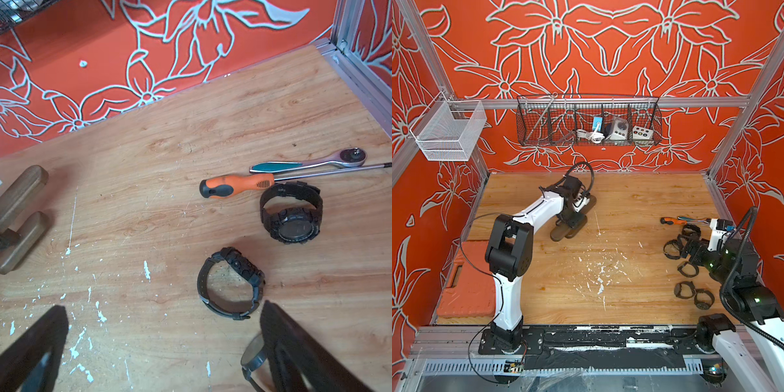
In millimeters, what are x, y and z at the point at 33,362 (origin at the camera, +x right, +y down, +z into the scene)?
(-54, 51, 66)

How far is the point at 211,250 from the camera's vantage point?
0.329 metres

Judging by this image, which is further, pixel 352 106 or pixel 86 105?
pixel 86 105

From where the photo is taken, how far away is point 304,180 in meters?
0.351

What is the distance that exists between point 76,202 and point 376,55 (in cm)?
65.7

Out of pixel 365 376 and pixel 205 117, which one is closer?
pixel 365 376

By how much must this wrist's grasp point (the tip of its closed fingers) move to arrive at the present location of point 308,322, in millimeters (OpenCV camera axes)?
(134, 80, 169)

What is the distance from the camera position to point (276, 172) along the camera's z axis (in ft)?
1.195

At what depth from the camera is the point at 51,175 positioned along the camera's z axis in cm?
52.4

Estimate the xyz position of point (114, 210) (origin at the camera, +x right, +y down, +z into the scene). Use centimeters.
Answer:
(-16.1, 2.7, 41.1)

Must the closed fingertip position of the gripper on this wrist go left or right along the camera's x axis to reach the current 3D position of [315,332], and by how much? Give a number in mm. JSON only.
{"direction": "right", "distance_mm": 139}

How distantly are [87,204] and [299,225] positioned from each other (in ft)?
1.257

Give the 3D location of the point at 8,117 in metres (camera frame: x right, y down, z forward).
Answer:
(-0.568, -0.223, 0.584)

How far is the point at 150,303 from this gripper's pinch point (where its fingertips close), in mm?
239

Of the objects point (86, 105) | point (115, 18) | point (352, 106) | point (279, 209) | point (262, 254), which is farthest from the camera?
point (86, 105)

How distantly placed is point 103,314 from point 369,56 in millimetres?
659

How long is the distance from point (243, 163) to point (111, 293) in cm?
29.4

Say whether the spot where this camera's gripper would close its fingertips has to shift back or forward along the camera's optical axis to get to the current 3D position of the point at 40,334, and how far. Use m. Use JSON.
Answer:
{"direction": "back", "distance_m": 0.026}

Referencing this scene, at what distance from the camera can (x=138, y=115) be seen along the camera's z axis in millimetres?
553

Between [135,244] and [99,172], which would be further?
[99,172]

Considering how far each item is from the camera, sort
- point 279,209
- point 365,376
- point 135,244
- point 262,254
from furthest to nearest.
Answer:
point 135,244 > point 279,209 > point 262,254 > point 365,376

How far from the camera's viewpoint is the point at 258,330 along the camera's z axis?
0.270 meters

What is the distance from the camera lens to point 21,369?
0.061 meters

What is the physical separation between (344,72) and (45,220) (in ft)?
2.175

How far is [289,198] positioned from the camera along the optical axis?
34.4 cm

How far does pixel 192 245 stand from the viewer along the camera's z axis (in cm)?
33.9

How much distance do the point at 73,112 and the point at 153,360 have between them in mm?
619
